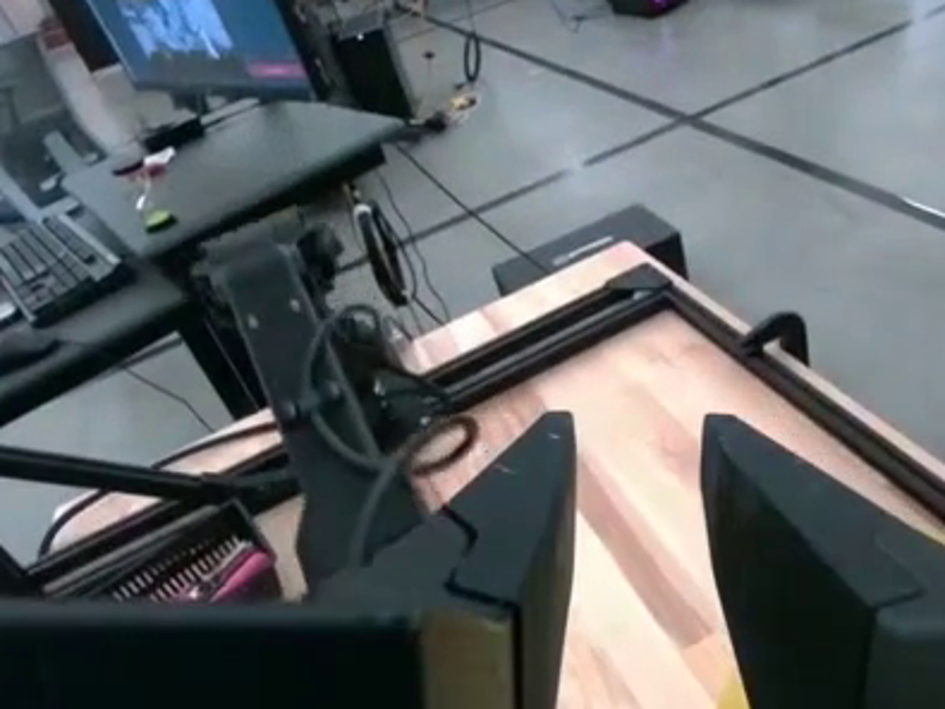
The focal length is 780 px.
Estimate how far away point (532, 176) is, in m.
3.497
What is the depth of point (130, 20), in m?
1.295
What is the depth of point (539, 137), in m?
3.856
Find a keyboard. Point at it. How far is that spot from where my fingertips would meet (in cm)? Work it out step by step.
Where the fingertips would meet: pixel (640, 445), depth ≈ 10.9 cm
Keyboard: pixel (56, 264), depth ≈ 124.9 cm
Ahead = object depth - fingertip depth = 124.9 - 10.9 = 114.0 cm
Right of the fingertips ≈ -83.5 cm
Down from the fingertips ≈ -9.6 cm
Distance = √(ahead² + right² + down²) = √(114.0² + (-83.5)² + (-9.6)²) = 141.6 cm
